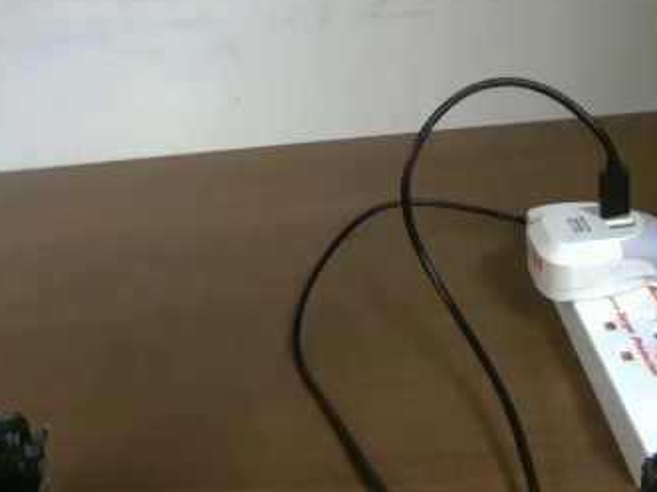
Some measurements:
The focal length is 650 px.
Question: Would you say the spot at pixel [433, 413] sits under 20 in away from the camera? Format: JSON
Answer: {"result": true}

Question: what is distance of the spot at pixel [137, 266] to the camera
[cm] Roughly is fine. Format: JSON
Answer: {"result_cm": 47}

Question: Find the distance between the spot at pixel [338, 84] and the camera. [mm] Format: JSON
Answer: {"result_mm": 589}

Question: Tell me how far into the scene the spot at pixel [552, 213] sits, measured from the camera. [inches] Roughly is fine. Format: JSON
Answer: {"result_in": 14}

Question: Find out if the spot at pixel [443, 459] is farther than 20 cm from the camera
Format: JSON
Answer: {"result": true}

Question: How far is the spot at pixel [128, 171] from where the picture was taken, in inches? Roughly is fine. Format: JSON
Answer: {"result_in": 24}

